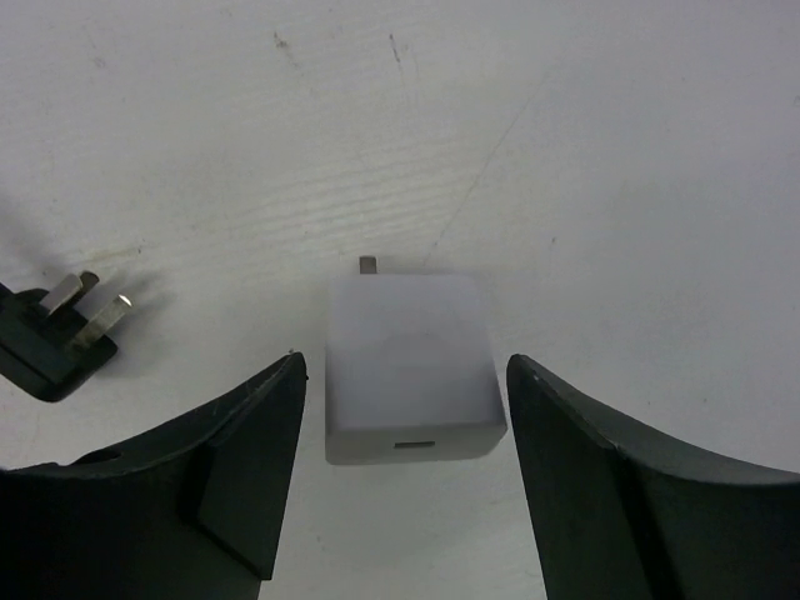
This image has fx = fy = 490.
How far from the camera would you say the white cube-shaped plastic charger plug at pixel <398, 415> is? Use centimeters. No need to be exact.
14 cm

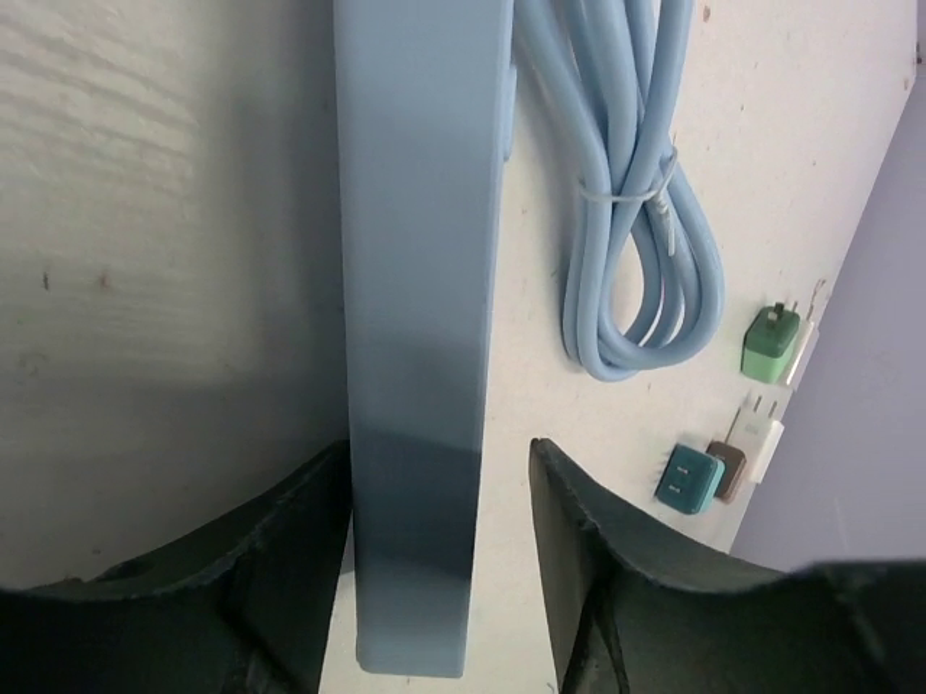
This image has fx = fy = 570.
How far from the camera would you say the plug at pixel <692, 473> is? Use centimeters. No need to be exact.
36 cm

